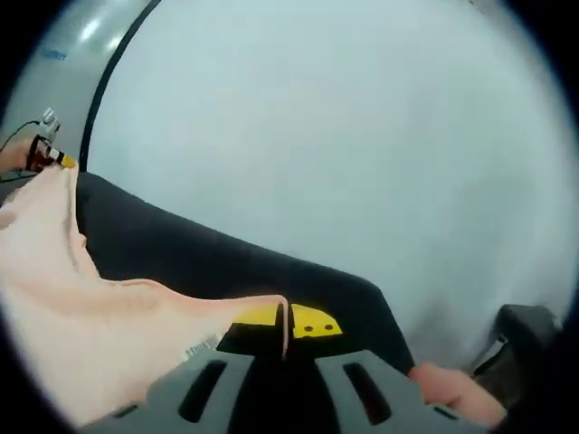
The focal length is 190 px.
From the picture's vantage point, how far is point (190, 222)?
1.325 feet

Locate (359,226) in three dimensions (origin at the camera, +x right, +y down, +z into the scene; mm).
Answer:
(143, 20, 368)

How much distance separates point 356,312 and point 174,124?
1.887 ft

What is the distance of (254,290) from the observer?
0.241 metres

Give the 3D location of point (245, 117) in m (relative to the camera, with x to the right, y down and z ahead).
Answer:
(-0.093, -0.214, 0.365)

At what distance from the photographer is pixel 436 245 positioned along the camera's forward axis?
0.341m

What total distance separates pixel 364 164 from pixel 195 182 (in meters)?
0.374

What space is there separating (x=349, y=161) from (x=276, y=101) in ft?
0.647

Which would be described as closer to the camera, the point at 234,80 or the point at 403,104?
the point at 403,104

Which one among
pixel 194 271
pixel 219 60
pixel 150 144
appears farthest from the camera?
pixel 150 144

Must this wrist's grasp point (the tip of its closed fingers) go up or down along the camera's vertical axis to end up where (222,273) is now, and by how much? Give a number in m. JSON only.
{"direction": "down", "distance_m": 0.028}

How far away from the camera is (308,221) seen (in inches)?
15.13

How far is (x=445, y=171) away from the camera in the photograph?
1.017 feet

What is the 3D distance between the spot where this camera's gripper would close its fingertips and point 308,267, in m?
0.236

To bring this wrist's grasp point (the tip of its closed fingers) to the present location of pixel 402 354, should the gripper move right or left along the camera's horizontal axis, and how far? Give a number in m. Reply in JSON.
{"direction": "right", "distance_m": 0.130}

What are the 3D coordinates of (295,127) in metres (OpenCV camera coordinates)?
(0.013, -0.178, 0.355)

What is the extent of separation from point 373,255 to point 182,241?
381 mm

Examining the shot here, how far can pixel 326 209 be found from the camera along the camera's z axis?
1.226ft

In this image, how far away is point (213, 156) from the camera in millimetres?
392

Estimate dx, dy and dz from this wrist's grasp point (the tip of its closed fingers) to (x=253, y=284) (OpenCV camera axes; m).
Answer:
(-0.060, 0.040, 0.127)

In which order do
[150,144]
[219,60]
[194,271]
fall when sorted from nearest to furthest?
1. [194,271]
2. [219,60]
3. [150,144]

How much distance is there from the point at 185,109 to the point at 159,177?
195 millimetres

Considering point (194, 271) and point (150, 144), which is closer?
point (194, 271)

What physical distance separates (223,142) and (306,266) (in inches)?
12.40

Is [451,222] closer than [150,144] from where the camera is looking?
Yes

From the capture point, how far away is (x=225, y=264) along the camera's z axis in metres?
0.286

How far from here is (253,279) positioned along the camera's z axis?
0.876ft
